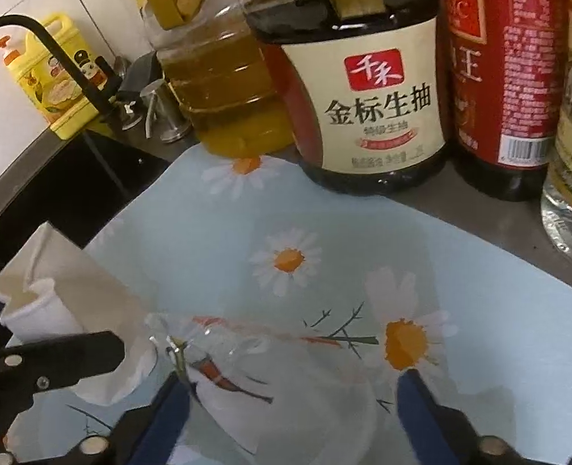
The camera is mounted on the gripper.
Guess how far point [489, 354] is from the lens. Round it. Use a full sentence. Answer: Point [489, 354] sits 5 inches from the camera.
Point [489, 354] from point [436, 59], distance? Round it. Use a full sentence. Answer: Taking depth into account, point [489, 354] and point [436, 59] are 5 inches apart.
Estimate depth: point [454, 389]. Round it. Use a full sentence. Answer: The camera is separated from point [454, 389] by 4 inches.
